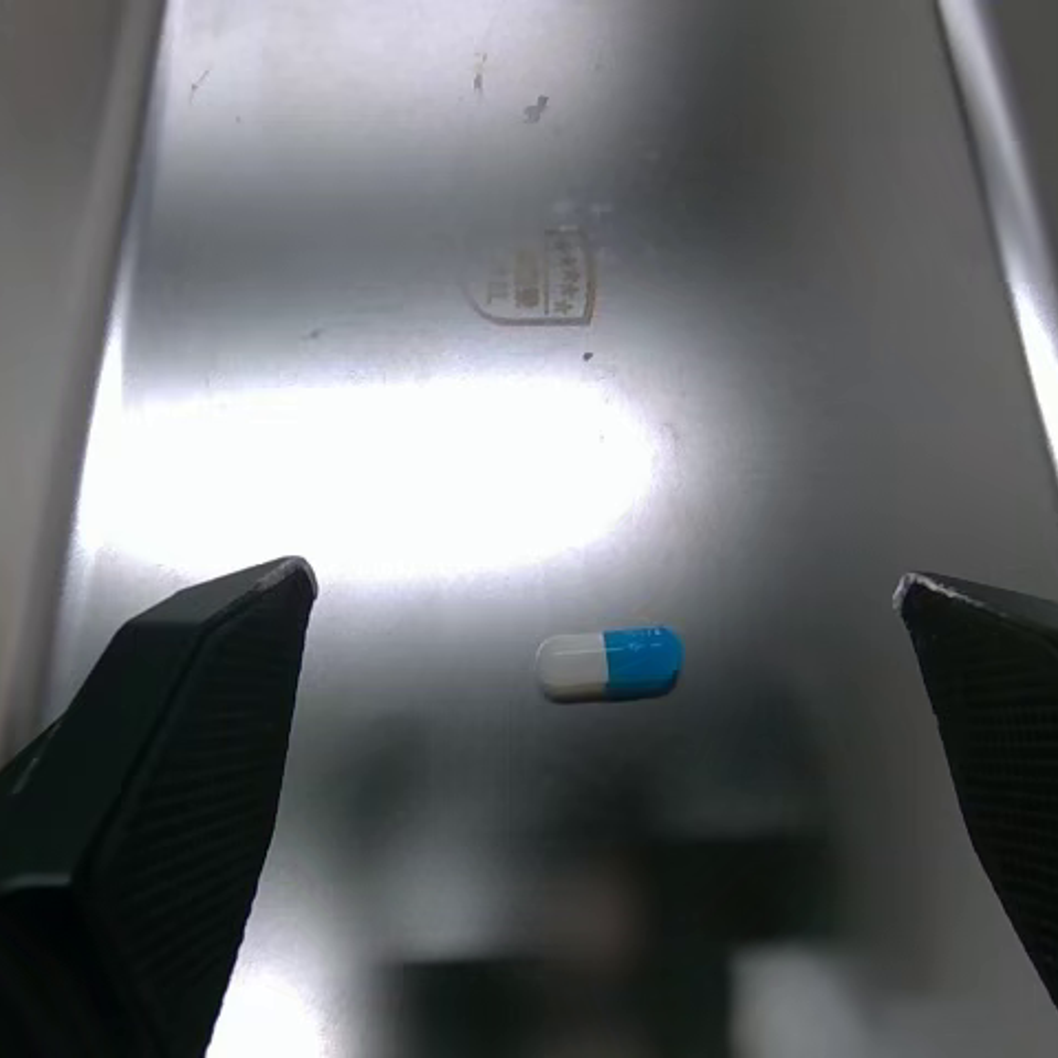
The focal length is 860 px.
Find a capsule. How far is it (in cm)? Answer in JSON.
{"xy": [611, 666], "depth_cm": 12.4}
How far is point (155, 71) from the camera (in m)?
0.166
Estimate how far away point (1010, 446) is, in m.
0.140
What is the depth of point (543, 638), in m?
0.128
